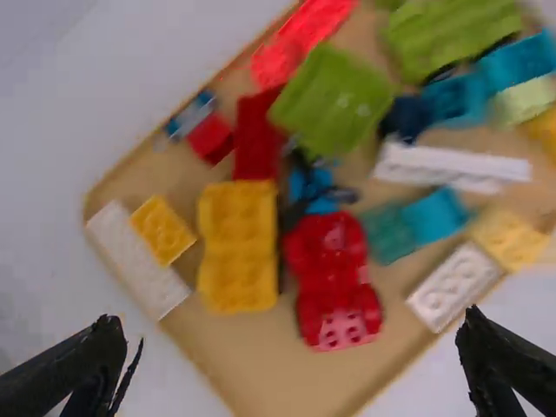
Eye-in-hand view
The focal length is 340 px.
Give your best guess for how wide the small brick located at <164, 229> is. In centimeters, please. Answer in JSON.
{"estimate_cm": 3.4}
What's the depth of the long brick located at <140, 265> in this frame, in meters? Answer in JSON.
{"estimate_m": 0.269}
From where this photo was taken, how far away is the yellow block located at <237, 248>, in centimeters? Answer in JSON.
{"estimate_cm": 24.5}
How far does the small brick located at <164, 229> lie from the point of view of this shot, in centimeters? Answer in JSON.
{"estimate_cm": 26.2}
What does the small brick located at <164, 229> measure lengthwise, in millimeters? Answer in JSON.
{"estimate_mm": 49}
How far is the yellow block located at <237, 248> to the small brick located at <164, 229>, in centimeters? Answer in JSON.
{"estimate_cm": 6.3}
